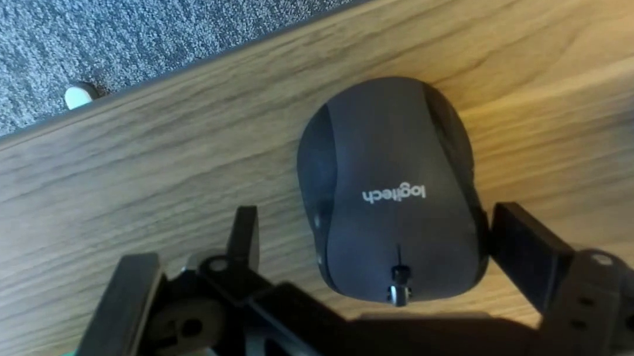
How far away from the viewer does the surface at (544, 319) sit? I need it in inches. About 3.4 in
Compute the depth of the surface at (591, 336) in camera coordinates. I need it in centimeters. About 8.3 cm
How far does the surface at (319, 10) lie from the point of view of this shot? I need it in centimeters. About 86.4 cm
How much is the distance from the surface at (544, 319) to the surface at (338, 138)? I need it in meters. About 0.090 m
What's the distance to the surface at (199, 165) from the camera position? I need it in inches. About 7.2 in
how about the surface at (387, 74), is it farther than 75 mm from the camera Yes
